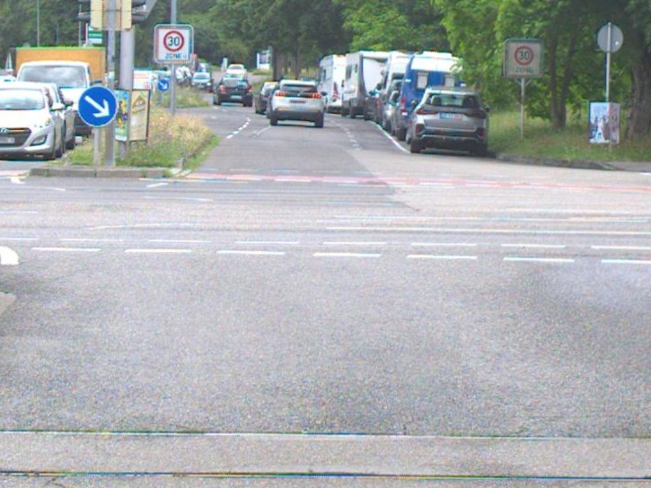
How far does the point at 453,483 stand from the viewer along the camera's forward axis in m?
11.9

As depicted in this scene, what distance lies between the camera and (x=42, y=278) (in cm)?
2022

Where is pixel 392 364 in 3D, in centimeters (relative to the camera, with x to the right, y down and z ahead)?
(34, 61, 1565)

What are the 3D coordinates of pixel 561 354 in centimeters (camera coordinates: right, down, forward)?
(123, 58, 1621)

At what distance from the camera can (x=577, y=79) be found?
79440 mm

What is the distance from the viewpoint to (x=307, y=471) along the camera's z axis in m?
12.0

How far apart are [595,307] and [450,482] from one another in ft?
22.0

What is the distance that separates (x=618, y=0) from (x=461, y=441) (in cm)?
5577

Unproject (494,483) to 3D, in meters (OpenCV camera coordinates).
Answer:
(0.64, 0.91, 11.85)

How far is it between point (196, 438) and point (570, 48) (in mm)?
63898

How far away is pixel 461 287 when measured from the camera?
19780 millimetres

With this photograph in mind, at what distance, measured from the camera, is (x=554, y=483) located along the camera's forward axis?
11.9m

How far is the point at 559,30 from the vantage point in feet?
254

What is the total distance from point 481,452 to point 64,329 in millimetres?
4704

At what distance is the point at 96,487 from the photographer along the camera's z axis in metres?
11.6

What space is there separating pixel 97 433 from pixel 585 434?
214 centimetres

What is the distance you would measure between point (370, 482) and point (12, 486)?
1.41 metres

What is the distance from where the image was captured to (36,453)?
1254cm
